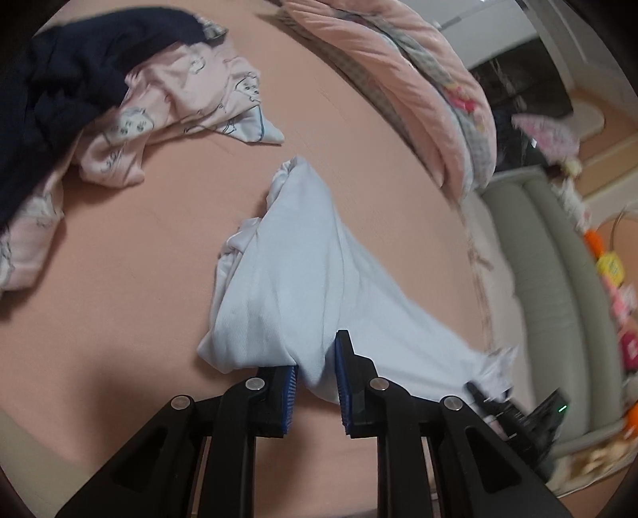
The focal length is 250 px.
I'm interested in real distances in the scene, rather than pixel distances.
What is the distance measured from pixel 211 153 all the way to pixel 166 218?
0.077 meters

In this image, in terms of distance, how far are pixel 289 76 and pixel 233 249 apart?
374 mm

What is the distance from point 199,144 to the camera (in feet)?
0.551

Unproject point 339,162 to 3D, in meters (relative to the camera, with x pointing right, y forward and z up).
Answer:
(0.034, 0.308, 0.147)

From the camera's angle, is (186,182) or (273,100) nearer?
(186,182)

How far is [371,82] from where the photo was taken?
22.61 inches

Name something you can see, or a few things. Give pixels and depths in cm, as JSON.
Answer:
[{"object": "pale blue garment", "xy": [303, 255], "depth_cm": 12.6}, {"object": "pink bed", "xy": [160, 239], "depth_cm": 12.8}]

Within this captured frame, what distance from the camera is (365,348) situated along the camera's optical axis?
6.70 inches

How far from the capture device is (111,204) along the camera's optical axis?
10.7 centimetres

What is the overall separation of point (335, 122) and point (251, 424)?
0.428 meters

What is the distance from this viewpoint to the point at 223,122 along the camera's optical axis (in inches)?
7.38

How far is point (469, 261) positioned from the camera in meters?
0.665

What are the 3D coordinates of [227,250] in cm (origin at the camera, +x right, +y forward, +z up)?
(-5.7, 15.2, 1.4)

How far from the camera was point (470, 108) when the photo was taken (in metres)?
0.519

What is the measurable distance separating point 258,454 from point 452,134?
80.4 cm

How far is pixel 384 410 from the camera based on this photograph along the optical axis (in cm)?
6.5

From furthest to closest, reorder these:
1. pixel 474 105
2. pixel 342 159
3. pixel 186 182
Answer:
pixel 474 105, pixel 342 159, pixel 186 182

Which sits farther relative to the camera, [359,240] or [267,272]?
[359,240]
